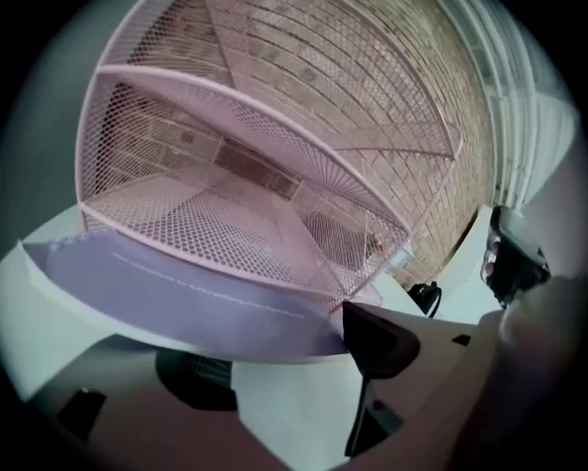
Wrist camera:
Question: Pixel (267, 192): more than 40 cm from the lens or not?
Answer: Nope.

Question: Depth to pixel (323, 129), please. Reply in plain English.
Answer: 30.9 cm from the camera.

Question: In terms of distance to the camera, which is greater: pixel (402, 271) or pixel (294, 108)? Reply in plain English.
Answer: Looks like pixel (402, 271).

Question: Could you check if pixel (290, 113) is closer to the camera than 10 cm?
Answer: Nope.

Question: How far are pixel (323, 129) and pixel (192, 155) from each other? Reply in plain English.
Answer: About 34.4 cm apart.

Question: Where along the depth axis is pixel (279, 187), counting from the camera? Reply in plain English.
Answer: I'd estimate 36.2 cm.

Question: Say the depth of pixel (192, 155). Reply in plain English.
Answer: It's about 27.1 cm away.

